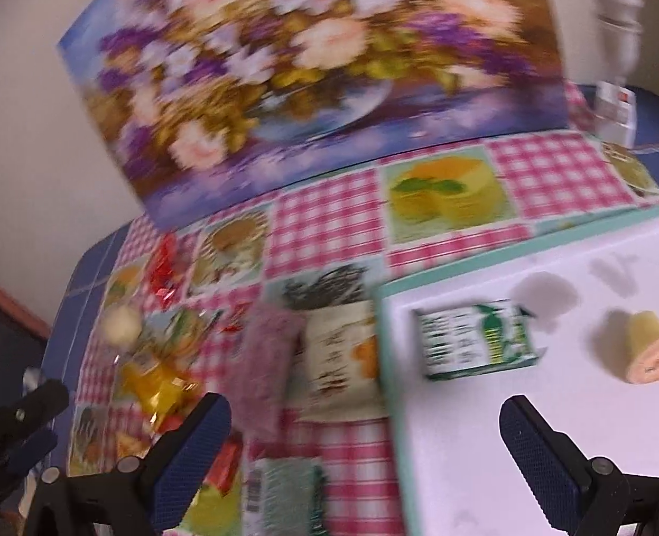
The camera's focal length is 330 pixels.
How far is the silver-green sachet at (286, 501) located from the green-and-white carton at (476, 340)?
Options: 153 millimeters | 74 millimeters
153 millimeters
Quick one: the surface at (246, 449) nearer the lens than the silver-green sachet at (286, 501)?
Options: No | Yes
No
The surface at (202, 145) is how far from the camera?
Options: 367 millimeters | 215 millimeters | 74 millimeters | 126 millimeters
367 millimeters
i need the depth for the green-and-white carton at (476, 340)
Options: 1779 millimeters | 817 millimeters | 172 millimeters | 375 millimeters
172 millimeters
